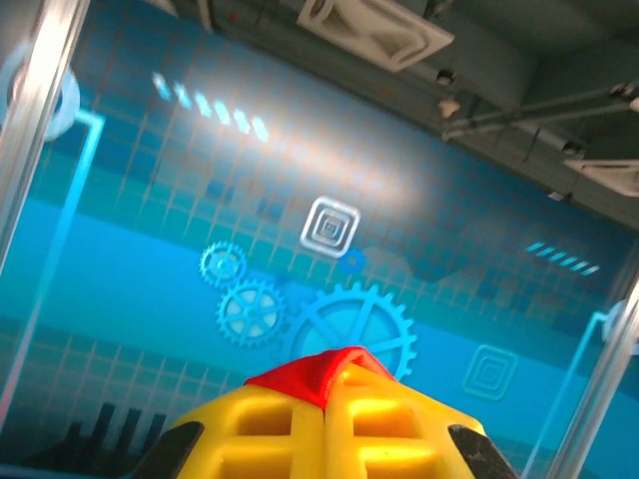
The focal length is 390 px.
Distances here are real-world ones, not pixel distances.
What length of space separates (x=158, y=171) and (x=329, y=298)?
1.198 feet

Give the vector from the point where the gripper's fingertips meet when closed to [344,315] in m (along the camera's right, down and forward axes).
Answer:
(0.047, 0.110, 0.637)

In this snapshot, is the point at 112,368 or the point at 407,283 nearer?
the point at 112,368

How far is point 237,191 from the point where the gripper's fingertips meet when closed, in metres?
0.580

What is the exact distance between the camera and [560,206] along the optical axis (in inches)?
31.37

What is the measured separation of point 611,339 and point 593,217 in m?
0.293

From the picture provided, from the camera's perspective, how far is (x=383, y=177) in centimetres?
70.0

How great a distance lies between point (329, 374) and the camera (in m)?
0.081

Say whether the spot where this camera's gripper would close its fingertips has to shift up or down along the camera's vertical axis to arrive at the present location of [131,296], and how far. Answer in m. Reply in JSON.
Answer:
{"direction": "down", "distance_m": 0.061}

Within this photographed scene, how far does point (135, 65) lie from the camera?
0.576 meters

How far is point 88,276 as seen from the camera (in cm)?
61.2

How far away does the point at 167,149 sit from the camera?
0.608 meters

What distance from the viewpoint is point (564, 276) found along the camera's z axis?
82.9 centimetres

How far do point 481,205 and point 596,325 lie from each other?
1.387 feet

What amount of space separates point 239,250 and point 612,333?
2.804 ft

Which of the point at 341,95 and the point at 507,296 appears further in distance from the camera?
the point at 507,296

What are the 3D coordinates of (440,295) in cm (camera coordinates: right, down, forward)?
(24.1, 11.3, 77.0)

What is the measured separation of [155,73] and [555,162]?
451.1cm

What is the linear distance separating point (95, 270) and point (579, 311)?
970 mm

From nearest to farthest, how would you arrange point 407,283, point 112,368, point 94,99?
point 94,99 → point 112,368 → point 407,283

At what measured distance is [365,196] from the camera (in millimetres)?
699

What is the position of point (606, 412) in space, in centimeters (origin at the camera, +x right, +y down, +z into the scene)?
(63.8, 38.6, 85.4)

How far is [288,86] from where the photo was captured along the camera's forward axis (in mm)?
634

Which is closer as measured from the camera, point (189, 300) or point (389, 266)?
point (189, 300)

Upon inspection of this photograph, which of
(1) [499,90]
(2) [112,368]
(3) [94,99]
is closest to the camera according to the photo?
(3) [94,99]

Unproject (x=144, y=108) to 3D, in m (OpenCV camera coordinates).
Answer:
(-0.268, -0.200, 0.590)

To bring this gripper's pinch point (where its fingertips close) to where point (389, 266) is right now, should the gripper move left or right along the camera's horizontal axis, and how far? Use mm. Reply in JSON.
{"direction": "right", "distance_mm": 132}
